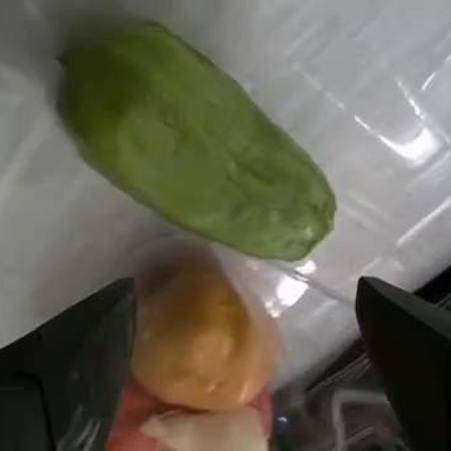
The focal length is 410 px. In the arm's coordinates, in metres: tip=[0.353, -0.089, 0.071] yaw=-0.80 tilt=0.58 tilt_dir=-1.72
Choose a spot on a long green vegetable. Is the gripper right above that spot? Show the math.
Long green vegetable: pixel (193, 158)
Going straight down, the gripper lands at: (216, 242)
Error right in the image ≈ -0.005 m
Error up in the image ≈ 0.030 m
Image right, in the arm's axes = (cos(yaw), sin(yaw)) = (cos(-0.80), sin(-0.80)) = (0.697, -0.717)
Image up, in the arm's axes = (-sin(yaw), cos(yaw)) = (0.717, 0.697)
Move = error right × image right + error up × image up = -0.005 × (0.697, -0.717) + 0.030 × (0.717, 0.697) = (0.018, 0.024) m
Target = tip + move = (0.353, -0.089) + (0.018, 0.024) = (0.371, -0.065) m
Distance to move = √(0.018² + 0.024²) = 0.030 m
Lined up (within 0.02 m)? 0.030 ≥ 0.02, so no
